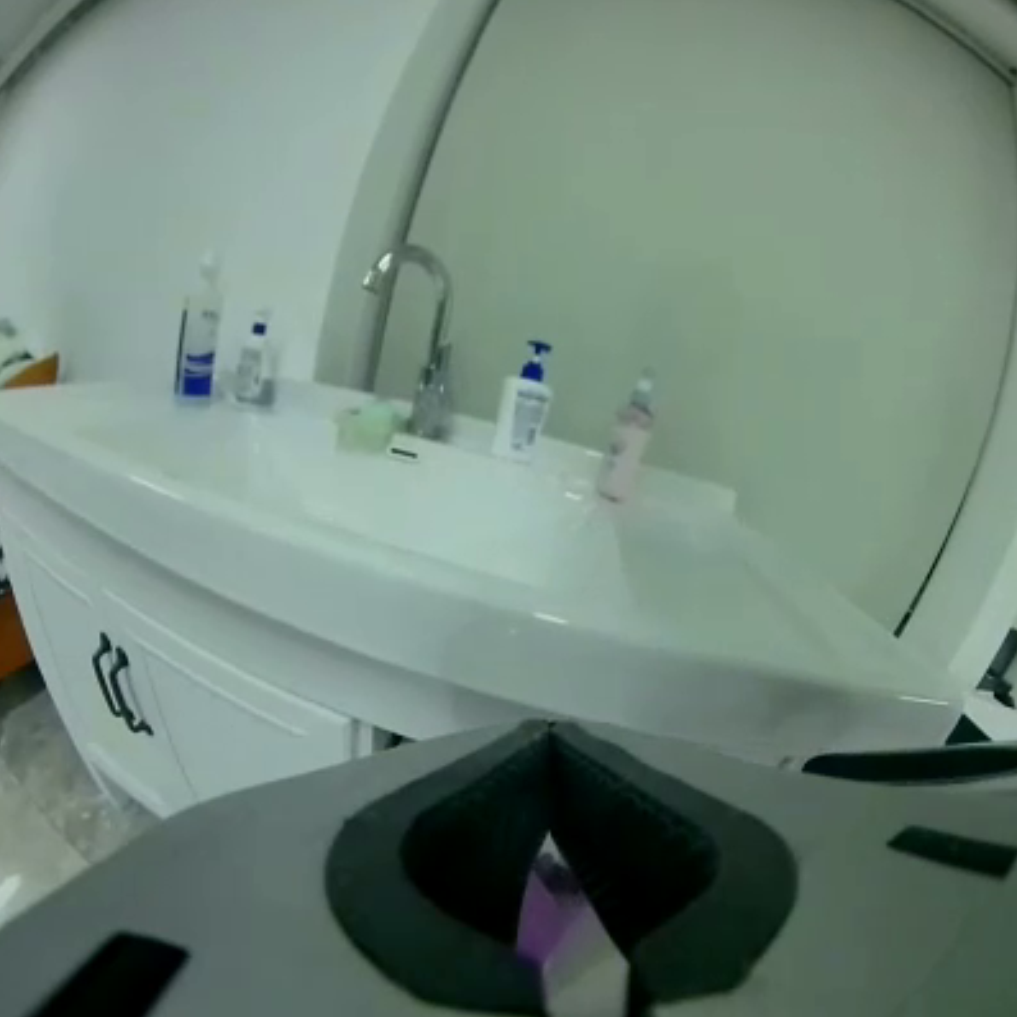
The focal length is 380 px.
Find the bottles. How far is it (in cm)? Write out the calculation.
Location: (531, 398)
Endpoints: (517, 451), (535, 342)
Apparent size = sqrt((535 - 517)^2 + (451 - 342)^2) = 110 px
True size: about 15.4 cm
Depth = focal length * true size / apparent size = 380 * 15.4 / 110 = 53.2 cm
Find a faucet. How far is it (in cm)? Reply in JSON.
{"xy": [431, 395], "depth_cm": 52.4}
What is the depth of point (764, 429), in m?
0.739
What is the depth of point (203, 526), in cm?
15.5
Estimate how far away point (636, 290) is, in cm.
67.5
